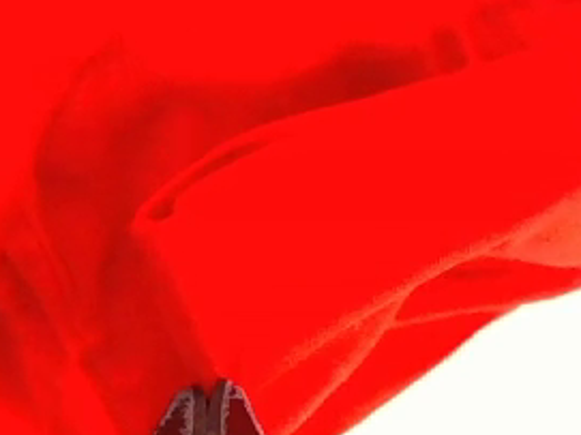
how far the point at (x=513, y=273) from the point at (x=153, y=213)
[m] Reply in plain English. Going straight from the point at (x=513, y=273) to the point at (x=153, y=213) covers 0.123 m.
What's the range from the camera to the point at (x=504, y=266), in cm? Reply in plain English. From the lens, the point at (x=504, y=266) is about 22.6 cm away.
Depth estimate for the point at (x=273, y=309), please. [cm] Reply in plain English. Measured from the camera, the point at (x=273, y=309) is 15.0 cm away.
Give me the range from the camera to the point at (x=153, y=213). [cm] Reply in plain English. The point at (x=153, y=213) appears at a camera distance of 14.4 cm.
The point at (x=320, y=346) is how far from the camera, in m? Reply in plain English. The depth of the point at (x=320, y=346) is 0.160 m.
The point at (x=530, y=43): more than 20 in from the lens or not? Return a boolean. false
